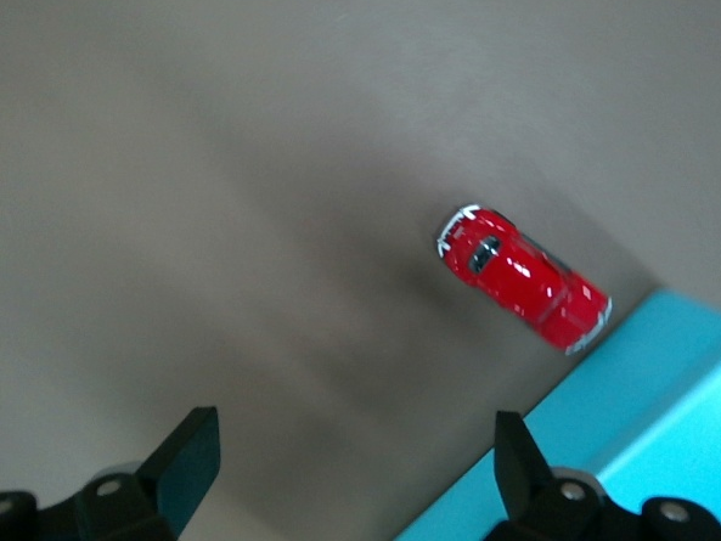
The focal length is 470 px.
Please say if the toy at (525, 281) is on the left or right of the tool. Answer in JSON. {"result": "right"}
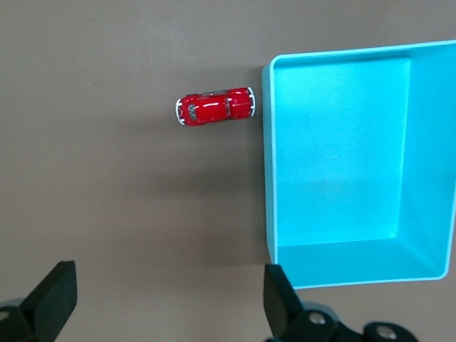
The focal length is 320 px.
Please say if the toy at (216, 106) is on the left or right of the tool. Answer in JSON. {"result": "right"}
